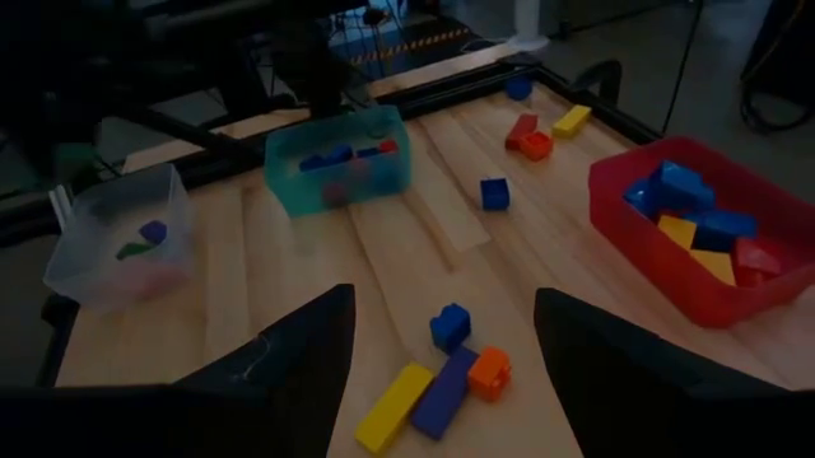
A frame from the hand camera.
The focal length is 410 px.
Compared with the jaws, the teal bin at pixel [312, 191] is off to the left.
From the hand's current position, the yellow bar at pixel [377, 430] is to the left.
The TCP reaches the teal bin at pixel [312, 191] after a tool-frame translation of 135 mm to the left, 80 mm down and 407 mm forward.
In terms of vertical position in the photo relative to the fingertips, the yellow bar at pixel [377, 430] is further down.
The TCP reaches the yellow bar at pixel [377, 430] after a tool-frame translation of 36 mm to the left, 197 mm down and 144 mm forward.
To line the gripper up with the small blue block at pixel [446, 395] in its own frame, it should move 17 mm to the right and 181 mm down.
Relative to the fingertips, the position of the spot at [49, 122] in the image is higher.
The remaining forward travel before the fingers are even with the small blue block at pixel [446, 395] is 164 mm.
